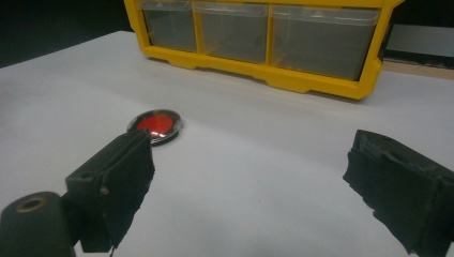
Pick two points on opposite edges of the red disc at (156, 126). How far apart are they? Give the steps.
True span ≈ 4.0 cm
Edges: (137, 126), (171, 126)
Apparent span = 171 − 137 = 34 px
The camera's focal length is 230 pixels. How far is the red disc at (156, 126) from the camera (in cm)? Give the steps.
Distance from the camera = focal length × true span / apparent span = 230 × 4.0 / 34 = 27.1 cm
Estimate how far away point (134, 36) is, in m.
0.58
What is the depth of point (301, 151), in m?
0.23
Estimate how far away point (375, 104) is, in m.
0.29
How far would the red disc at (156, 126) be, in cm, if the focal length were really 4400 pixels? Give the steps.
Distance from the camera = focal length × true span / apparent span = 4400 × 4.0 / 34 = 517.6 cm
